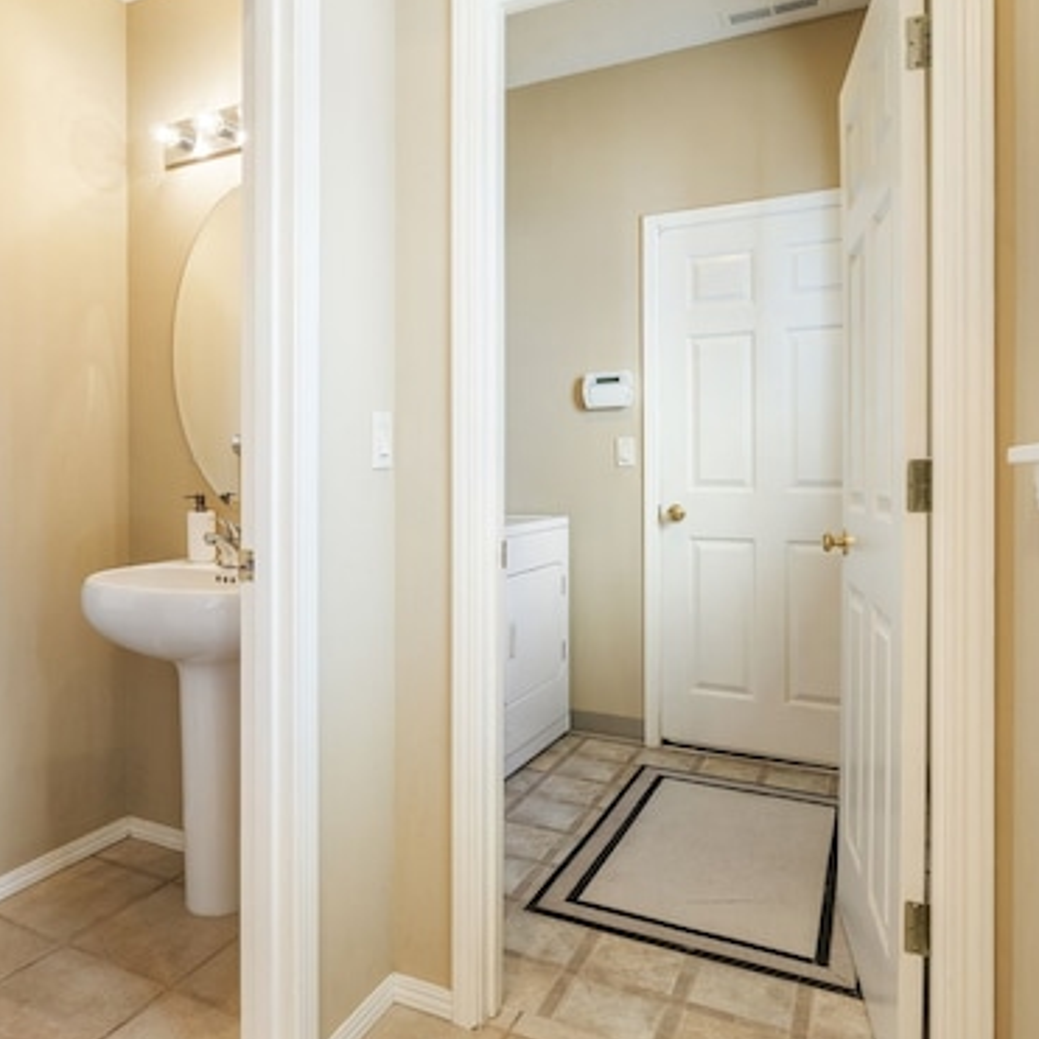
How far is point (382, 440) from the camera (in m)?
1.63
